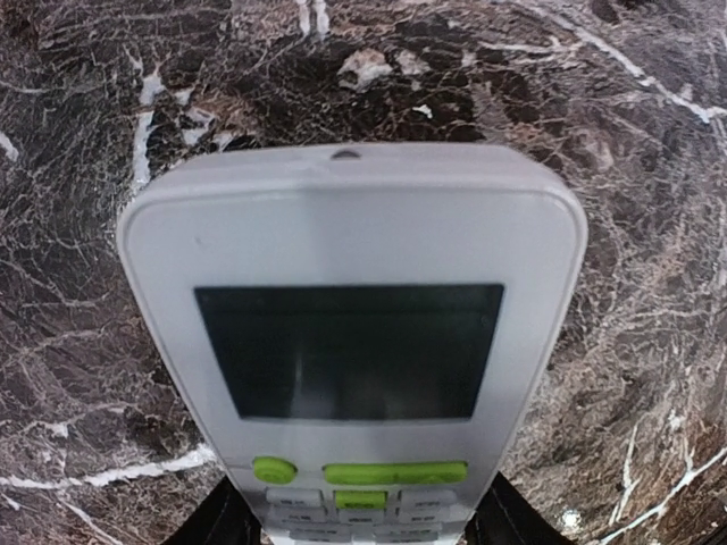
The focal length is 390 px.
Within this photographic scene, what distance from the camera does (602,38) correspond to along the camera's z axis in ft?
0.376

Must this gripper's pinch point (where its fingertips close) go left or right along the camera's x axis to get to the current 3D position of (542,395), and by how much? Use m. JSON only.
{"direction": "right", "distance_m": 0.069}

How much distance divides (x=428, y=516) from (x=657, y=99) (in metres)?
0.179

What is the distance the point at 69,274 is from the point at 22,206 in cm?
3.2

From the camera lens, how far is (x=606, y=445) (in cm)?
14.1

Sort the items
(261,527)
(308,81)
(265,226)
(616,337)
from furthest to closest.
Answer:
(616,337)
(308,81)
(261,527)
(265,226)

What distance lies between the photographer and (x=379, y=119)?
11.0cm

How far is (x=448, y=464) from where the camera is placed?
0.063 meters

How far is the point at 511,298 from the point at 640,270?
0.422ft

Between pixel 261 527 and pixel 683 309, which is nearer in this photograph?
pixel 261 527

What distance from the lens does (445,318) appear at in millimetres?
48

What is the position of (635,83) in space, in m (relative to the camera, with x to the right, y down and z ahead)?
(0.117, -0.079, 0.119)

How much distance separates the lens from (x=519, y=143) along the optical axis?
0.116 meters

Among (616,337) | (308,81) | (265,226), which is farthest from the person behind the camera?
(616,337)

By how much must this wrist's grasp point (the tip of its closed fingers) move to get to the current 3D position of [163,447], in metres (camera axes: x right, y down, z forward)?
(-0.070, 0.007, 0.025)

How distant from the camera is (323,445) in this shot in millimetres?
61

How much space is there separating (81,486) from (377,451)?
139 millimetres

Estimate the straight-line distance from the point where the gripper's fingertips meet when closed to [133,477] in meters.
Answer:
0.092

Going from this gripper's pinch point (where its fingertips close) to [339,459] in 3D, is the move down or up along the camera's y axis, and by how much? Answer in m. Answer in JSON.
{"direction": "up", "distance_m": 0.022}

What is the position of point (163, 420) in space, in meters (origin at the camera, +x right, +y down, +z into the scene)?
(-0.065, 0.050, 0.116)

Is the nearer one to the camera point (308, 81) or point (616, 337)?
point (308, 81)

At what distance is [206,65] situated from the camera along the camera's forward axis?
0.102m

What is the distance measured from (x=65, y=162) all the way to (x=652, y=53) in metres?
0.236

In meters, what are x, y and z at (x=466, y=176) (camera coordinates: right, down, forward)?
(0.012, -0.011, 0.040)

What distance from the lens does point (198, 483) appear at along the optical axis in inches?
4.74

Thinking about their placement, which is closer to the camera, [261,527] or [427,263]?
[427,263]

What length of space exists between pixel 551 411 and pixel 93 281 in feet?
0.563
